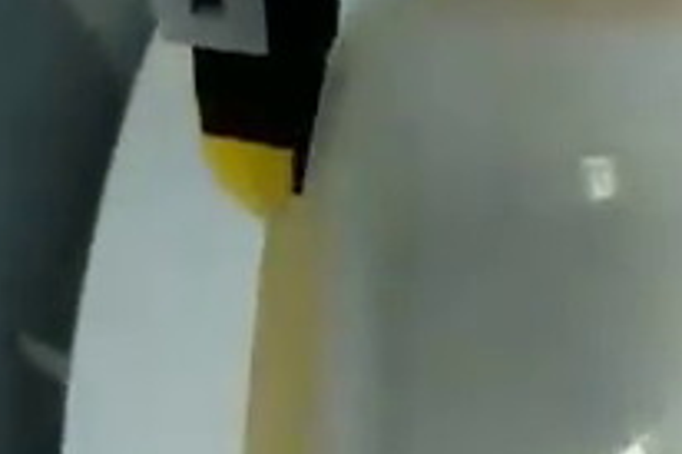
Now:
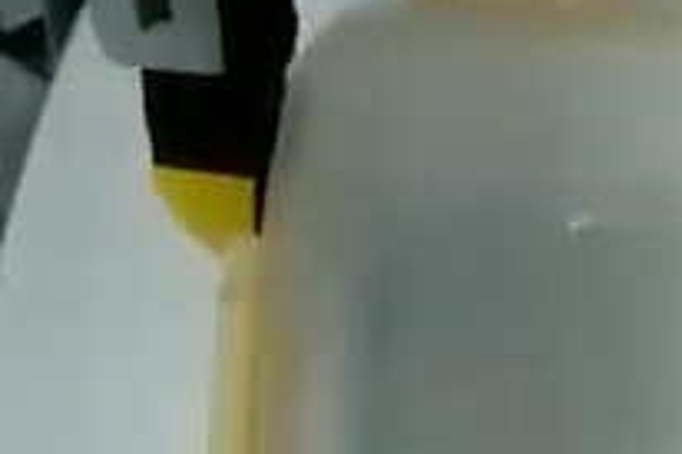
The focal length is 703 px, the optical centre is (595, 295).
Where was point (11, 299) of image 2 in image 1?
out of view
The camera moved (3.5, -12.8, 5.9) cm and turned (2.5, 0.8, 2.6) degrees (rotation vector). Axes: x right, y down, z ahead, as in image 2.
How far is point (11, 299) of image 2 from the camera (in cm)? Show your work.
Match in image 1: out of view, so can't triangulate
Depth by eye ≈ 18.4 cm
